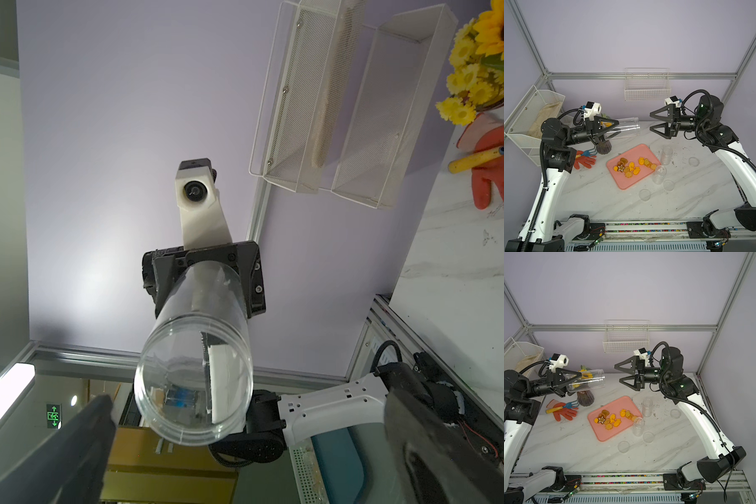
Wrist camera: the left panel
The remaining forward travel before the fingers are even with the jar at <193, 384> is 0.041 m.
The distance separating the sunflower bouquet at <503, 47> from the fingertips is 0.376 m.
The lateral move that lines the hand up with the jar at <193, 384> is 0.029 m left.
